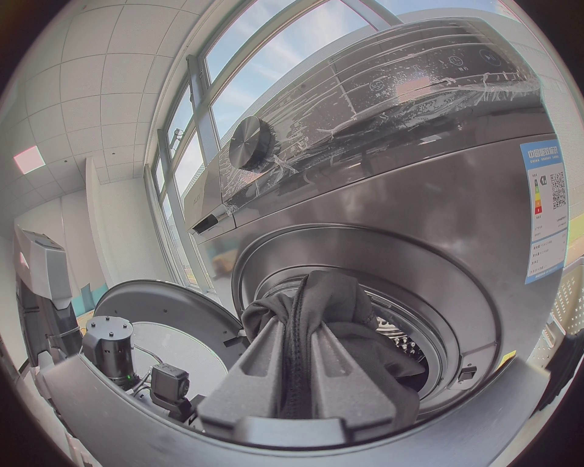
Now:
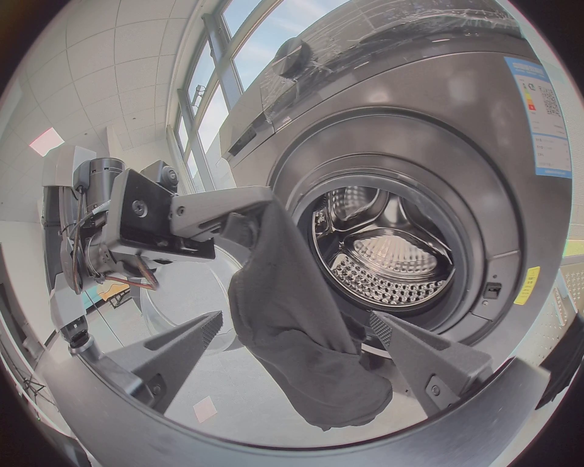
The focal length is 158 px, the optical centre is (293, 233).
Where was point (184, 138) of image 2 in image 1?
[161, 179]
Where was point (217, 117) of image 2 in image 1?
[193, 164]
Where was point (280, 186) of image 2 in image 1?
[245, 279]
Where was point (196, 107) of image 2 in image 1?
[173, 150]
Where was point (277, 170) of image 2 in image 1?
[241, 262]
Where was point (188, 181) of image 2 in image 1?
[162, 223]
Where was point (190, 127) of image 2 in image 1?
[167, 170]
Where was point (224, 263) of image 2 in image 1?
[194, 348]
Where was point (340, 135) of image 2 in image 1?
[305, 244]
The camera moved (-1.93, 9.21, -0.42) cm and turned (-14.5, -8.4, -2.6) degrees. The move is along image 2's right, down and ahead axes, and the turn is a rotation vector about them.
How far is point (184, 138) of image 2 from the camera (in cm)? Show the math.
In image 1: (161, 179)
Lens distortion: too large to triangulate
Estimated depth ≈ 256.4 cm
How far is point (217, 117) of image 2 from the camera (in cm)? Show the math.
In image 1: (193, 164)
Lens distortion: too large to triangulate
Estimated depth ≈ 155.5 cm
